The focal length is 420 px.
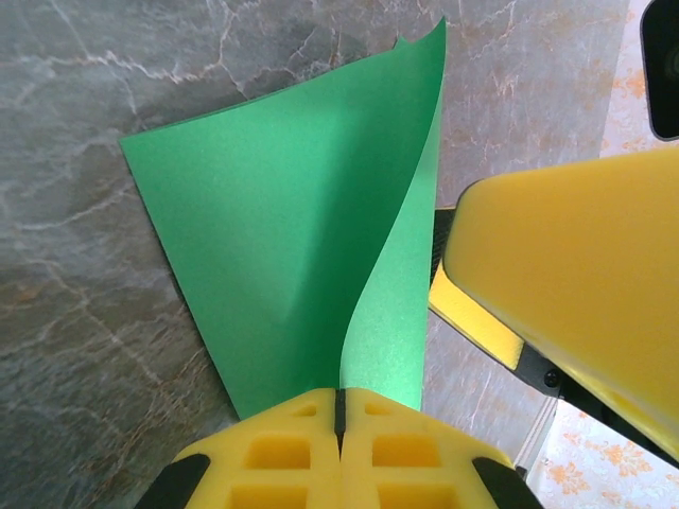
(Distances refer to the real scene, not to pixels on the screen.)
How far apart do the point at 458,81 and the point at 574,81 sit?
0.206m

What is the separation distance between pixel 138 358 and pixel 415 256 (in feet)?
0.215

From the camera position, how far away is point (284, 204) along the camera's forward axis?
88 millimetres

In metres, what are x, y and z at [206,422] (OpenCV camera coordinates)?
(-0.027, 0.035, 0.088)

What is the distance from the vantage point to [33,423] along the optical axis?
0.062m

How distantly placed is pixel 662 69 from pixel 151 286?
0.153 metres

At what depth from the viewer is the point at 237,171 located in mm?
78

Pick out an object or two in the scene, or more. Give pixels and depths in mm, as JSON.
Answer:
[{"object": "folded green paper", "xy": [297, 245], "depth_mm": 92}]

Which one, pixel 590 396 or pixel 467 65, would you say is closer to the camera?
pixel 590 396

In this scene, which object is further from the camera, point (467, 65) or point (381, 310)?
point (467, 65)

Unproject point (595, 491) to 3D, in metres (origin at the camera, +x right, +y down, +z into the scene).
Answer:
(0.385, 0.348, 0.609)

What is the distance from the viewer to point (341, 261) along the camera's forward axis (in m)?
0.098

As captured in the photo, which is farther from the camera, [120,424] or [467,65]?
[467,65]

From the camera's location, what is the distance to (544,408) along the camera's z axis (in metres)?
0.515

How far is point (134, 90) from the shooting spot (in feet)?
0.208

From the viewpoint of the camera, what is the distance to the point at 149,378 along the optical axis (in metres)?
0.075

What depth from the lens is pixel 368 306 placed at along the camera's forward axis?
99 millimetres
